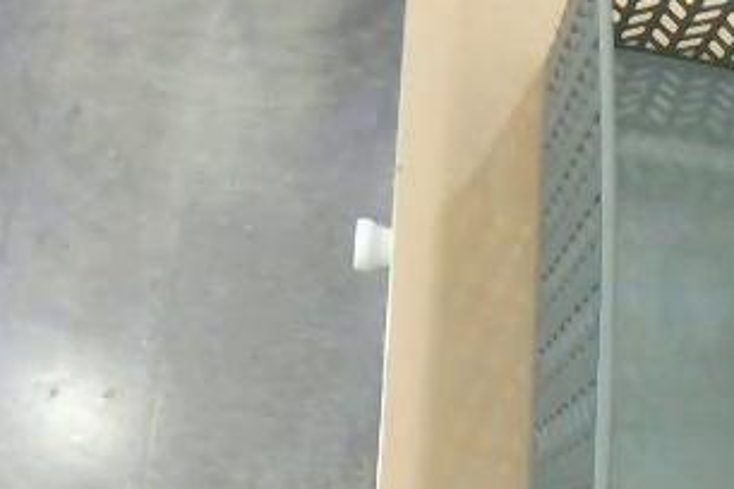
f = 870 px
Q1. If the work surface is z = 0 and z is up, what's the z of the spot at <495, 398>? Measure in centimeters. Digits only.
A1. 0.0

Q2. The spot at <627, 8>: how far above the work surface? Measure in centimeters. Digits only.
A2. 3.9

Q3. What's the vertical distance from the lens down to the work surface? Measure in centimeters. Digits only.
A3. 38.3

